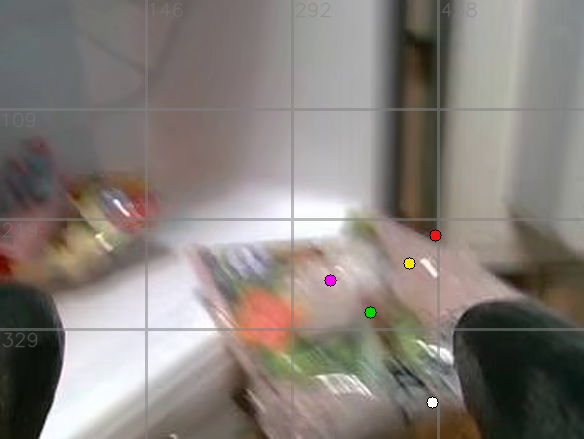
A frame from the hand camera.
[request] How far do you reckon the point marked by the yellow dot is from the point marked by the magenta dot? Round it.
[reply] Best guess: 8 centimeters.
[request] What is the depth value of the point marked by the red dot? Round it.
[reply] About 44 centimeters.
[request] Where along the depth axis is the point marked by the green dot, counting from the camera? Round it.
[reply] It's roughly 34 centimeters from the lens.
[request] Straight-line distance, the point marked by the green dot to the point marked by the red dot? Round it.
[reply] About 12 centimeters, straight-line.
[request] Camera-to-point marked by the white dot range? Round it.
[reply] The depth is 33 centimeters.
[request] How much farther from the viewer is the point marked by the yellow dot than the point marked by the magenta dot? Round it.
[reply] Around 7 centimeters, I think.
